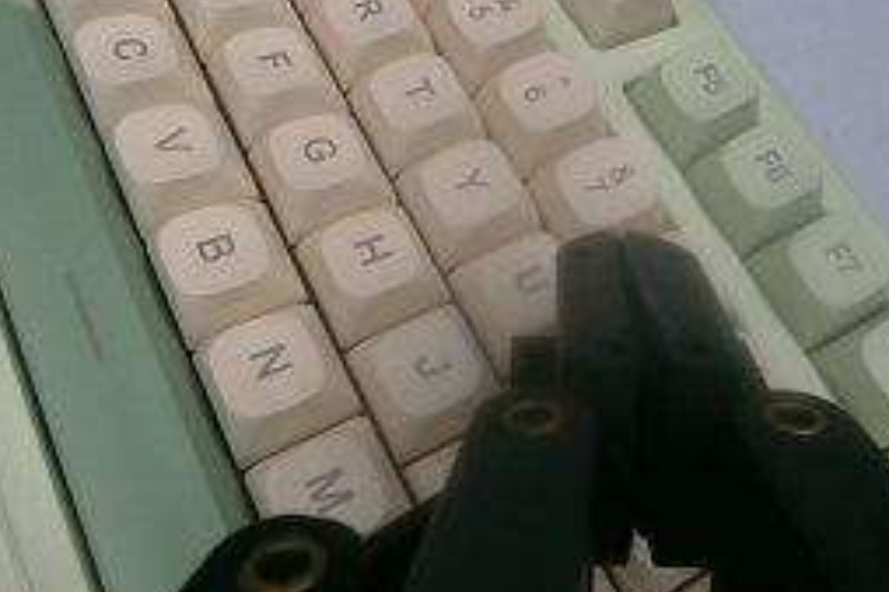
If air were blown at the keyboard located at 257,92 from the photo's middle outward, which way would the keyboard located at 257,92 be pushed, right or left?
left
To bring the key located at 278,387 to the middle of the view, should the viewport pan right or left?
left
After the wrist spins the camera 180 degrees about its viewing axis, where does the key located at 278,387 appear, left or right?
right
